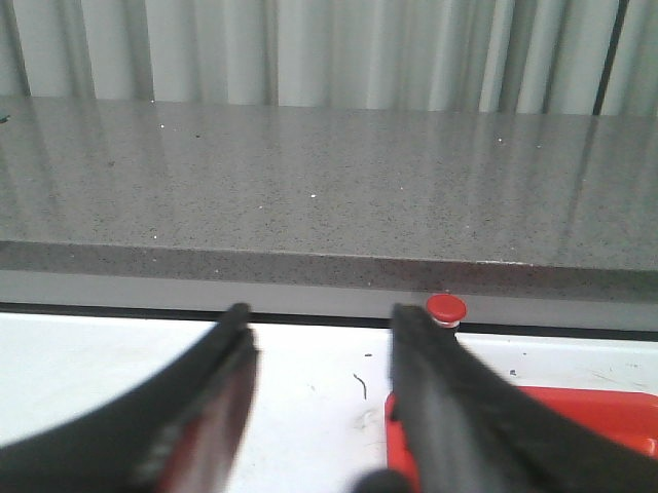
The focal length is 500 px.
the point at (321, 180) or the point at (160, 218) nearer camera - The point at (160, 218)
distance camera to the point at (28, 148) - 0.840 m
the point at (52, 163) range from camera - 0.772 m
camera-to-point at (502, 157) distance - 0.833 m
